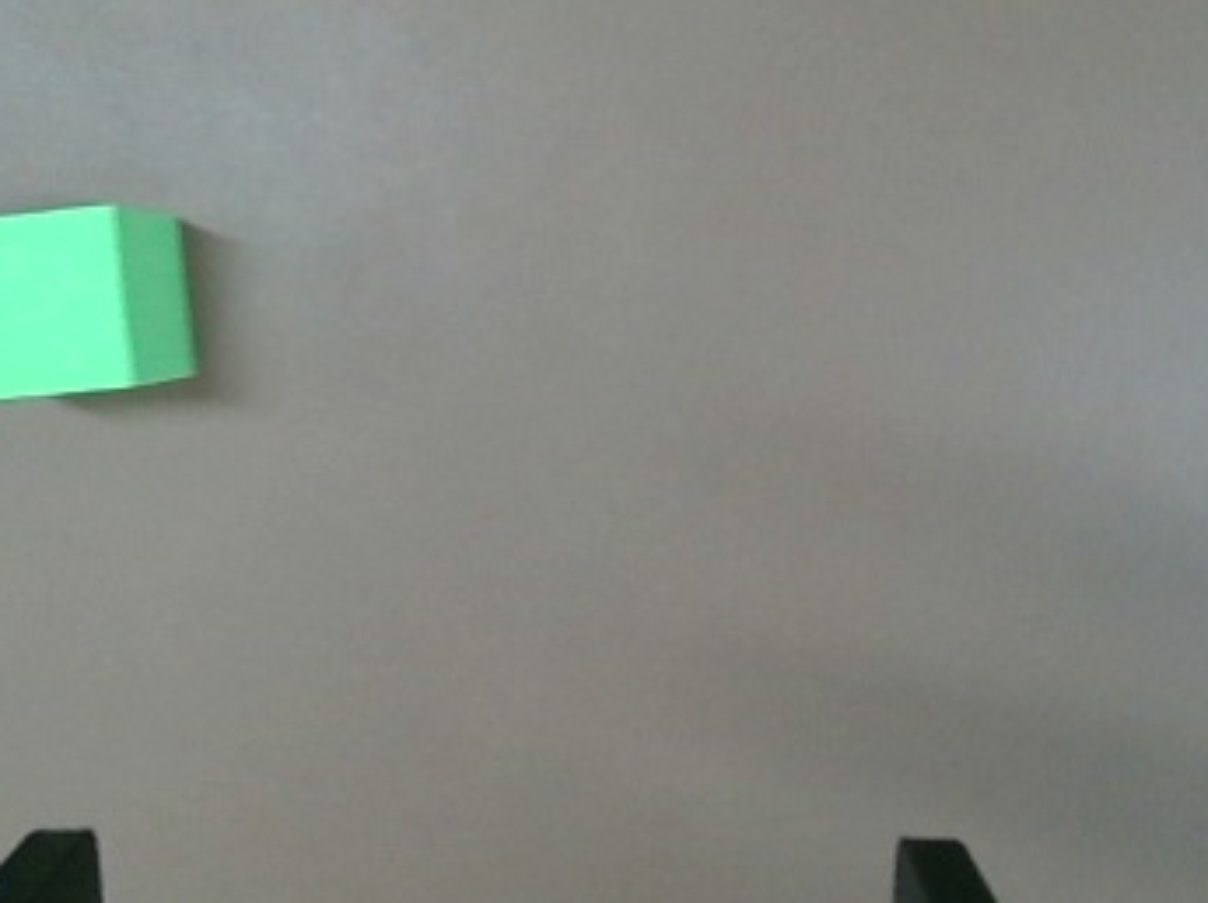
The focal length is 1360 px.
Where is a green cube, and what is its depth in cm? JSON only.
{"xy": [68, 302], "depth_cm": 44.5}
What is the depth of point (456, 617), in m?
0.51
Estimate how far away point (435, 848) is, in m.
0.52
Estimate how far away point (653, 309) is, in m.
0.50
